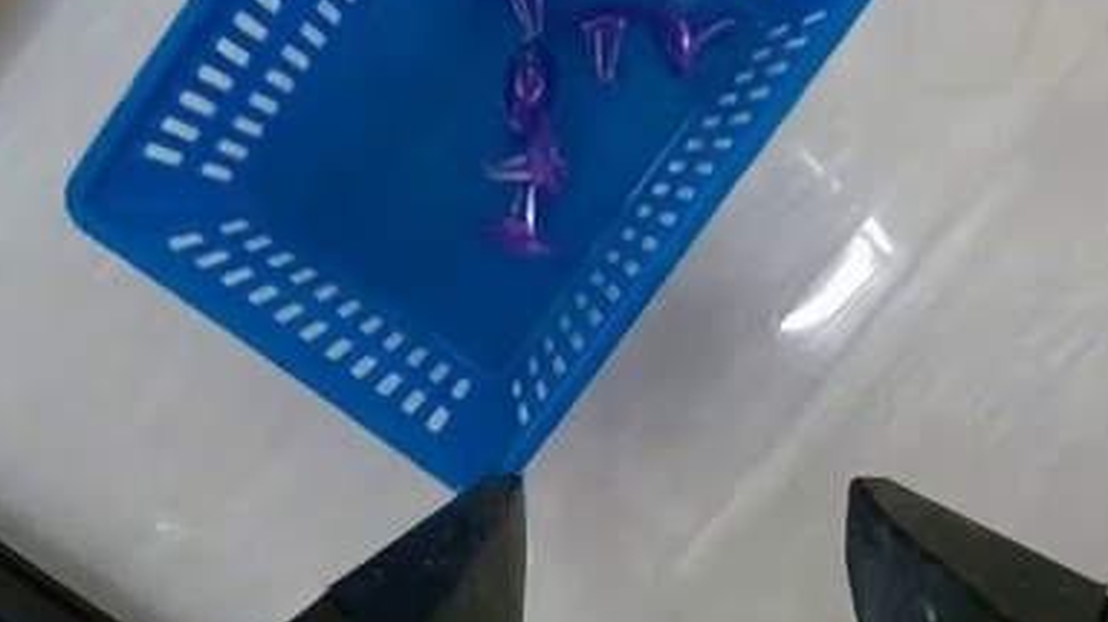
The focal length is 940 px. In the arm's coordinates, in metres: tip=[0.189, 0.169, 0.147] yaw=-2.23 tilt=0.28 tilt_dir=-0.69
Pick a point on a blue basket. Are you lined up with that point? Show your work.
Blue basket: pixel (284, 189)
Where the gripper would land: (639, 386)
Offset right in the picture ≈ -0.092 m
Offset up in the picture ≈ 0.054 m
Picture right, in the arm's axes = (cos(yaw), sin(yaw)) = (cos(-2.23), sin(-2.23)) = (-0.612, -0.790)
Picture up, in the arm's axes = (-sin(yaw), cos(yaw)) = (0.790, -0.612)
Move = offset right · picture right + offset up · picture up = -0.092 · (-0.612, -0.790) + 0.054 · (0.790, -0.612) = (0.099, 0.040) m
Target = tip + move = (0.189, 0.169) + (0.099, 0.040) = (0.288, 0.209) m
Length of the move = √(0.099² + 0.040²) = 0.107 m
Lined up (within 0.02 m)? 0.107 ≥ 0.02, so no
